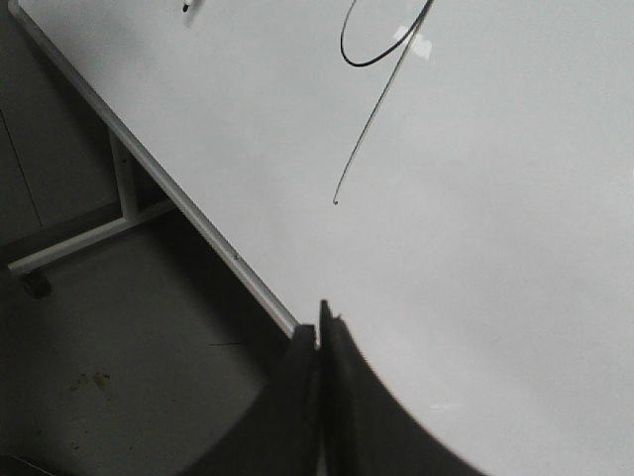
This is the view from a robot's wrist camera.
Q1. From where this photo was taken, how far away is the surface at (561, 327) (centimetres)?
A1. 33cm

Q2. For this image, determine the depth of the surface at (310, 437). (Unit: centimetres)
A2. 7cm

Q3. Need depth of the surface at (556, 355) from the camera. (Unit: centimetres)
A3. 33cm

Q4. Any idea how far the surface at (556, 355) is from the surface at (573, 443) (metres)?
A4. 0.06m

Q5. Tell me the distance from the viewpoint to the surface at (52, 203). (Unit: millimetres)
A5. 1117mm

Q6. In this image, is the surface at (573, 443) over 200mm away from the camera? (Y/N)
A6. Y

